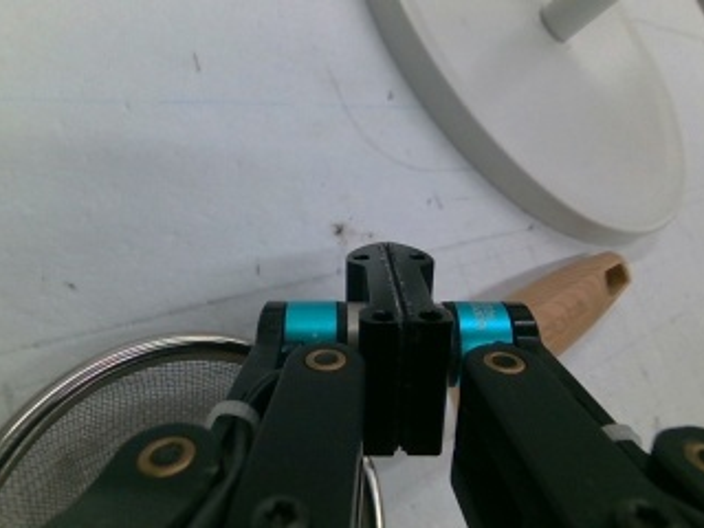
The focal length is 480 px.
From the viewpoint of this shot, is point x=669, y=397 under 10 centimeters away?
Nope.
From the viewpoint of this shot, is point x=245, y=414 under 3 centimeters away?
Nope.
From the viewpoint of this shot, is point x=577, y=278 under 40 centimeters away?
Yep.
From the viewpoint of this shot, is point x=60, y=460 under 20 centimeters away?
Yep.
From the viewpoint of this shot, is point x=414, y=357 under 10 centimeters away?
Yep.
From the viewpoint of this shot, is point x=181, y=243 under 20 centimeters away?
Yep.
